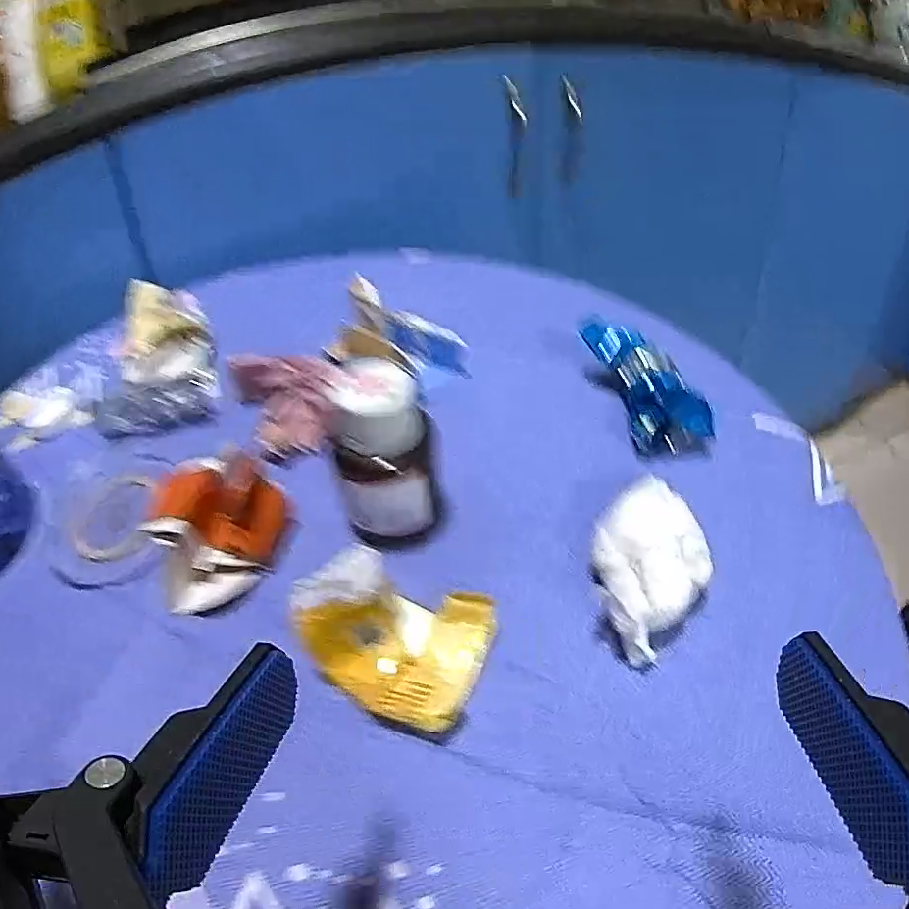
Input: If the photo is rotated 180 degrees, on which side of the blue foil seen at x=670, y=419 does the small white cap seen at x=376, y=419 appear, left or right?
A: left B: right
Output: B
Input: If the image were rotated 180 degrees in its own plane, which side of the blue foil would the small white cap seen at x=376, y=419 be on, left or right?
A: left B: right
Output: B
